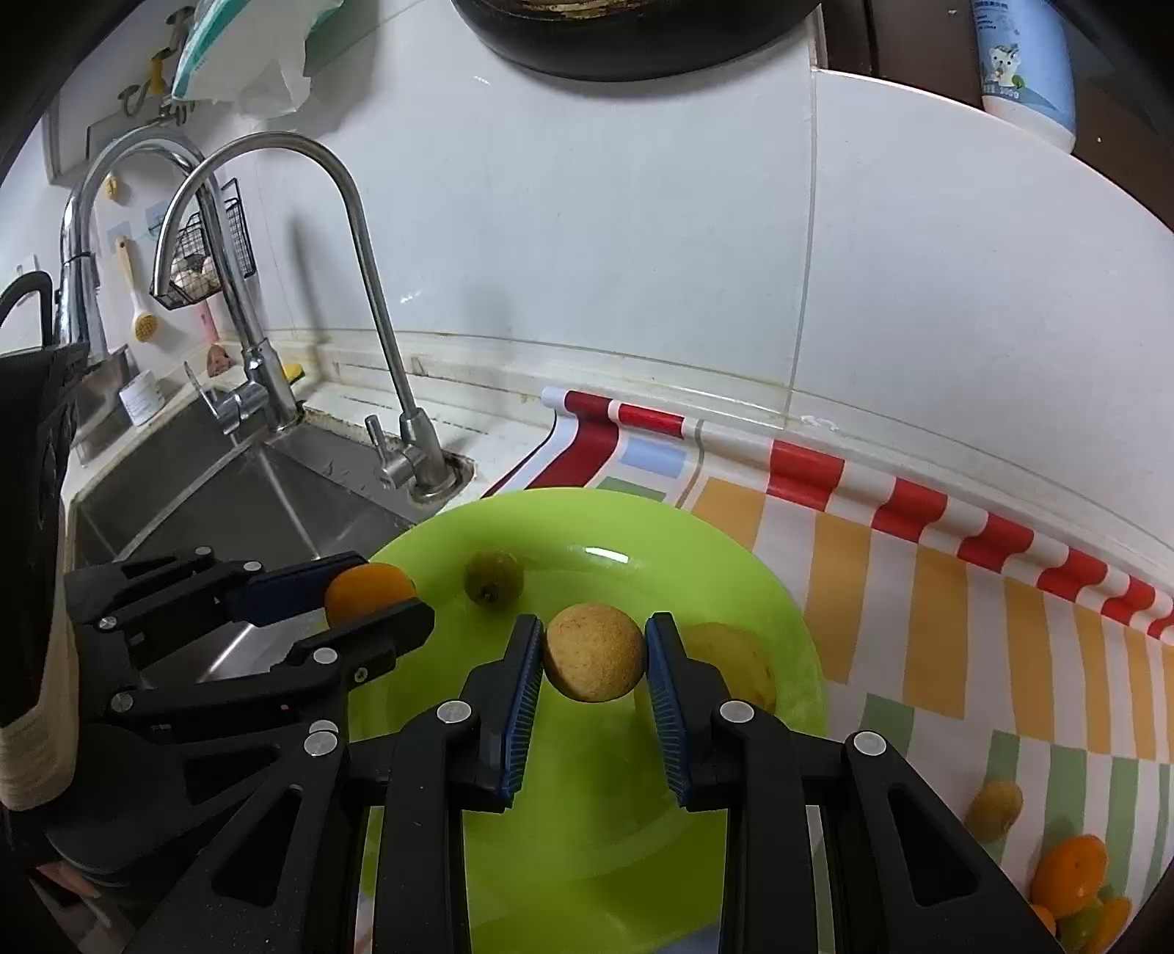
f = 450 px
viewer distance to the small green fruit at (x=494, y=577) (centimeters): 19.1
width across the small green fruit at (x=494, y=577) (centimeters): 2.7
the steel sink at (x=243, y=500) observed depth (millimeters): 342
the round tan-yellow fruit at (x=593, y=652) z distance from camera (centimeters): 10.5
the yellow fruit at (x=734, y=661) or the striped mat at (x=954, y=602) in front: yellow fruit
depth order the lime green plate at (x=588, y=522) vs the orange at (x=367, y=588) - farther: lime green plate
